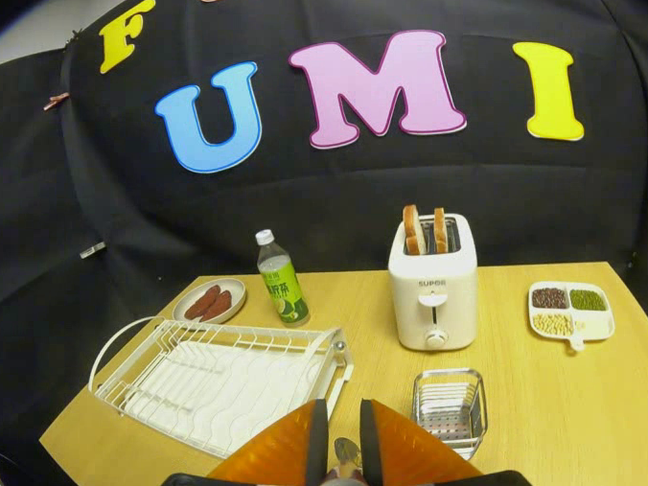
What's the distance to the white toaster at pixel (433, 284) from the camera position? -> Estimated at 37.4 cm.
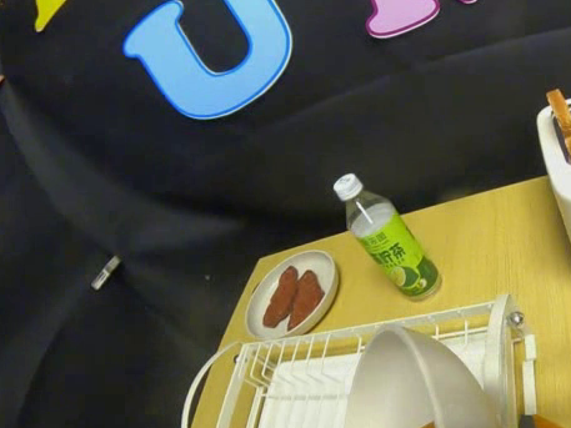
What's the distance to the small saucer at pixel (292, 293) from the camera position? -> Estimated at 66.9 cm.
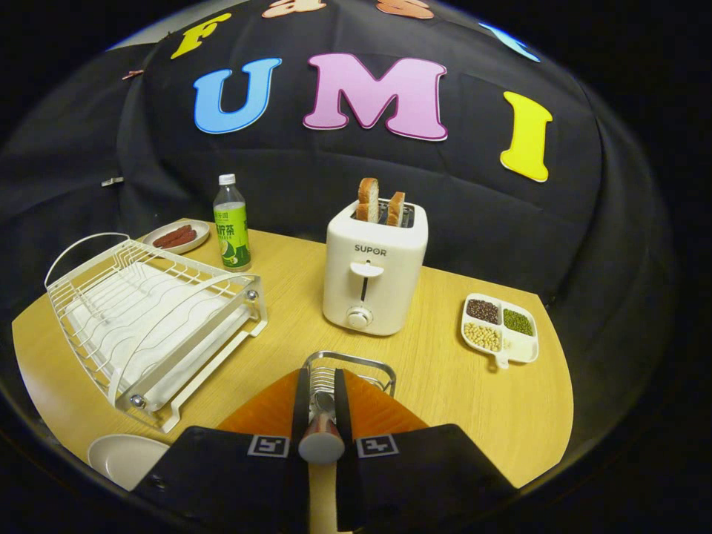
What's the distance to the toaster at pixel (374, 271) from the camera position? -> Estimated at 25.8 cm.
